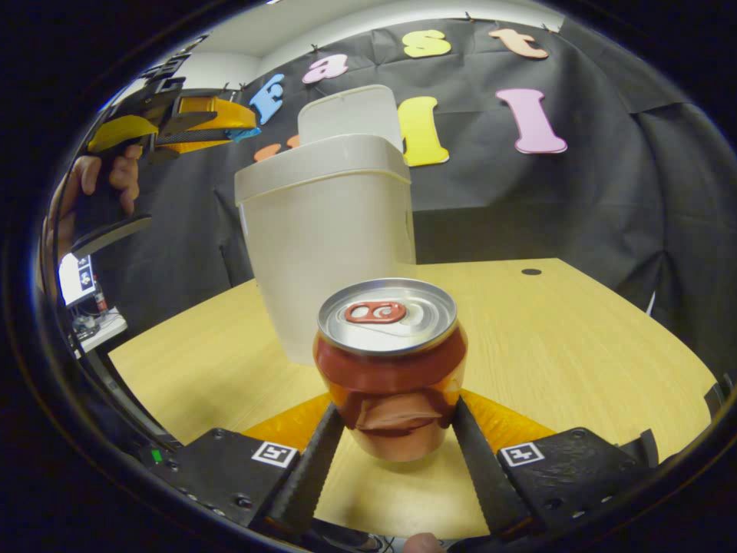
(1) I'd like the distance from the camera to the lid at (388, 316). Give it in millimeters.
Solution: Approximately 89mm
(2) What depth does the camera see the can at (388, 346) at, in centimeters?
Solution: Approximately 8cm
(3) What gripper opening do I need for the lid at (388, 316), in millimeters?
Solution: Approximately 52mm
